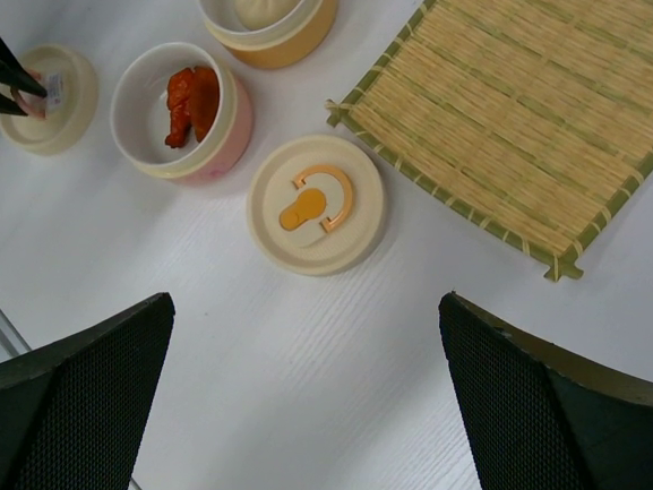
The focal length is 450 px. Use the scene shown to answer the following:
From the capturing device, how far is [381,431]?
0.34 m

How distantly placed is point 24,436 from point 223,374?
319 mm

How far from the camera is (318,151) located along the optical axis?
0.36m

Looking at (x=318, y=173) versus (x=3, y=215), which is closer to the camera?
(x=318, y=173)

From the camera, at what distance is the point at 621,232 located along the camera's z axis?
0.31 metres

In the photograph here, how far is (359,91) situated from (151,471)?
0.37m

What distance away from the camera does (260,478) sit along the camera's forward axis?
0.36m

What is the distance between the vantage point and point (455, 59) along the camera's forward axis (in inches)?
13.84

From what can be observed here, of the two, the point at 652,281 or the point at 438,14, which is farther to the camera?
the point at 438,14

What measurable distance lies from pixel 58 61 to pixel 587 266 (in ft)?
1.72

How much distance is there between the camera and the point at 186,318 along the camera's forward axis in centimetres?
39.3

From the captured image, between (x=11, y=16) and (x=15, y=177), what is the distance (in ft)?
0.64

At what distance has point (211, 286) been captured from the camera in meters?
0.39

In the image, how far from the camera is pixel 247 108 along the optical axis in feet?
1.24

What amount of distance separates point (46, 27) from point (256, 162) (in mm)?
311

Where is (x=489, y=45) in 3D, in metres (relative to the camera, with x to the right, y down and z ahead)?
(0.127, -0.156, 0.347)

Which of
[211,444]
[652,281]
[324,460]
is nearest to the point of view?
[652,281]

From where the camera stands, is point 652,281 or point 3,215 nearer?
point 652,281

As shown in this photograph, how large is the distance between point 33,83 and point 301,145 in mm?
275

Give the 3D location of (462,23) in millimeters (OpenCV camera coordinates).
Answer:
(108, -177, 353)

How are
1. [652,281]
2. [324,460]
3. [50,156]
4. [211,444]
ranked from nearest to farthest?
[652,281] < [324,460] < [211,444] < [50,156]

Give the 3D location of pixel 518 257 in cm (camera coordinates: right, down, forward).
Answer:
(14.1, 0.9, 32.9)

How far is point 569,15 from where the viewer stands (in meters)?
0.33
